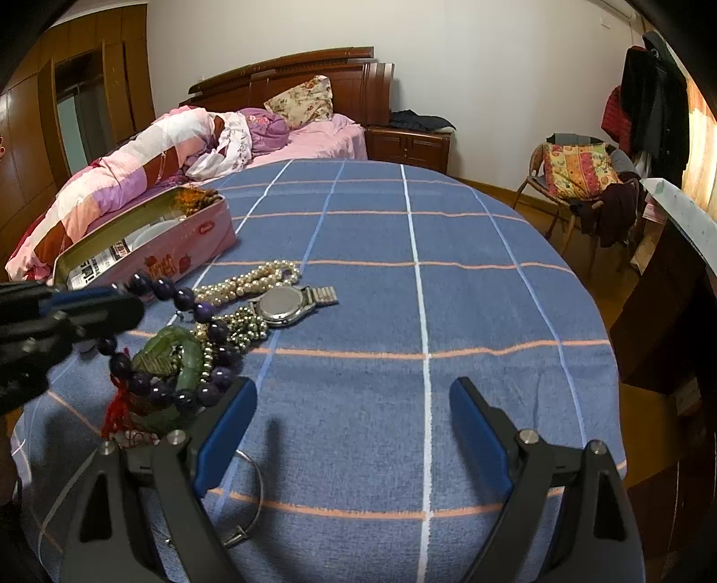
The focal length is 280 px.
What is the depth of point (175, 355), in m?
0.130
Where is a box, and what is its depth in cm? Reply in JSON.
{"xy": [200, 235], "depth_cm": 21.9}
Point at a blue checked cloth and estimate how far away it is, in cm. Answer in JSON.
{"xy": [374, 494], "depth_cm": 9.7}
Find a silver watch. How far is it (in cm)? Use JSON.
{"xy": [282, 306], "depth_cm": 17.9}
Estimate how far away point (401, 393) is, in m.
0.136
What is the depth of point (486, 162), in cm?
166.5
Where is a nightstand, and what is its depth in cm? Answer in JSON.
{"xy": [386, 144], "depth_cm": 149.4}
